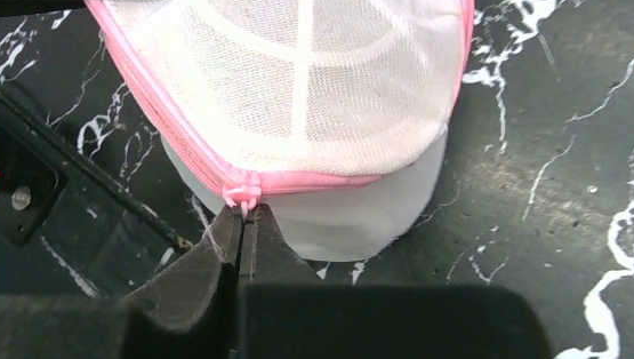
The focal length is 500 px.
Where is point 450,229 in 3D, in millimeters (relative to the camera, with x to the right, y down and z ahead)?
(76, 28, 293)

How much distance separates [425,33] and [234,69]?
0.244 ft

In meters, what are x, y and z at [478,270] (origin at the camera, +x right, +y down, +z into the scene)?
(0.089, 0.050, 0.286)

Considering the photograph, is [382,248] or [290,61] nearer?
[290,61]

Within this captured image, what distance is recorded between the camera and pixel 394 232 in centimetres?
29.4

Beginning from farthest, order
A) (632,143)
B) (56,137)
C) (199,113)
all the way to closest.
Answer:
(56,137)
(632,143)
(199,113)

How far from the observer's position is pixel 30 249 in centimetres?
37.8

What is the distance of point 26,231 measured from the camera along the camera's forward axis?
375 millimetres

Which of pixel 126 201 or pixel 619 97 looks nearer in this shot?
pixel 619 97

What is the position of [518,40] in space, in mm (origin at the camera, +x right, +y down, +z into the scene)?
(117, -82, 298)

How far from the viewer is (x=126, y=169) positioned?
0.36 metres

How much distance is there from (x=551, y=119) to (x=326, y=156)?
185 millimetres

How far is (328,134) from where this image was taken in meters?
0.16

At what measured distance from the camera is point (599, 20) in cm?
28.8

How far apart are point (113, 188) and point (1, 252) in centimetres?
11.9

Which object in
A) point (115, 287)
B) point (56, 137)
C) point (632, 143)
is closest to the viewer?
point (632, 143)

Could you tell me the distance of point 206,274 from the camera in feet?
0.29

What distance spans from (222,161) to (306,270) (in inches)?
2.26

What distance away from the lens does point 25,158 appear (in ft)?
1.27

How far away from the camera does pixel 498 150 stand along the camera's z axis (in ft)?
0.96

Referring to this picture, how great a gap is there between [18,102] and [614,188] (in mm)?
442

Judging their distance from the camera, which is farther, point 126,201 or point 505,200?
point 126,201

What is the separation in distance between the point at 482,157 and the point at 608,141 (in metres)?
0.06
